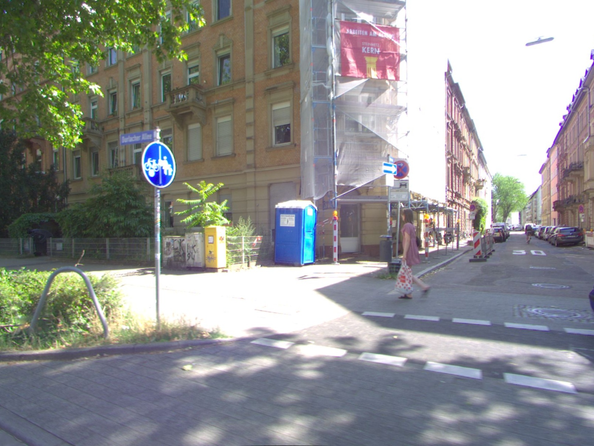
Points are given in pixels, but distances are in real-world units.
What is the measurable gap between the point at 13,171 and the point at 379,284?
22.8 m

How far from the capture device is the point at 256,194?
17993 millimetres

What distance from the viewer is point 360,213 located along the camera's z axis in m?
17.2

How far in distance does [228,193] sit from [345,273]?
10.1 metres

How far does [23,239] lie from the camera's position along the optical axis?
61.4ft

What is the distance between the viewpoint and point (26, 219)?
1900 centimetres

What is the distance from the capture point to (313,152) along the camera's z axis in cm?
1387

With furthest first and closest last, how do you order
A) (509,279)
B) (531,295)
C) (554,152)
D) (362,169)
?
1. (554,152)
2. (362,169)
3. (509,279)
4. (531,295)

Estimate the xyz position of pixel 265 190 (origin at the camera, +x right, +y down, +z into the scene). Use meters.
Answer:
(-1.54, -1.55, 17.78)

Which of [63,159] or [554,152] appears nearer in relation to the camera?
[63,159]

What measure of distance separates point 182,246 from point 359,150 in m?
8.30

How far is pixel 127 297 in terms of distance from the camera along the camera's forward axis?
767 centimetres

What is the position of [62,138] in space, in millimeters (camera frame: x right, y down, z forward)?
(-7266, -2509, 11120)

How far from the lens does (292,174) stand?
55.8ft

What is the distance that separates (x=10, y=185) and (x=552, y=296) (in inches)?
1012

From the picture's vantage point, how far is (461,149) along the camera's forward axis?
4443 centimetres

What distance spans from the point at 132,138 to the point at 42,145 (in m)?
29.8

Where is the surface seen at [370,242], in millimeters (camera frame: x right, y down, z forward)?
(3392, 874, 17046)

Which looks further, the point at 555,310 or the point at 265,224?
the point at 265,224

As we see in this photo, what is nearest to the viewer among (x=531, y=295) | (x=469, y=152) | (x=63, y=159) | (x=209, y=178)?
(x=531, y=295)

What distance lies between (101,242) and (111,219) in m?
1.95

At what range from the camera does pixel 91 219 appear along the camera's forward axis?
14886mm

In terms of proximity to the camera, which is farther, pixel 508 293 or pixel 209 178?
pixel 209 178
